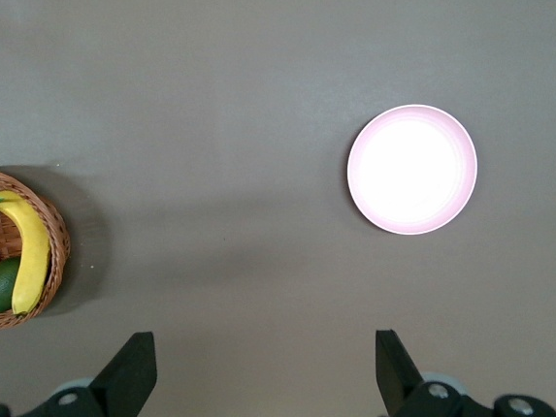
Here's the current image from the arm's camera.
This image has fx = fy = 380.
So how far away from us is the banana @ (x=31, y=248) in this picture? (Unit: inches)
About 21.6 in
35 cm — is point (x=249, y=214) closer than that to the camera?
No
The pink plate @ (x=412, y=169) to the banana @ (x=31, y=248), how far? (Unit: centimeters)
About 57.9 cm
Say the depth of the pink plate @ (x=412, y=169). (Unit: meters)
About 0.579 m
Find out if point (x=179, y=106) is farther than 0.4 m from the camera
Yes
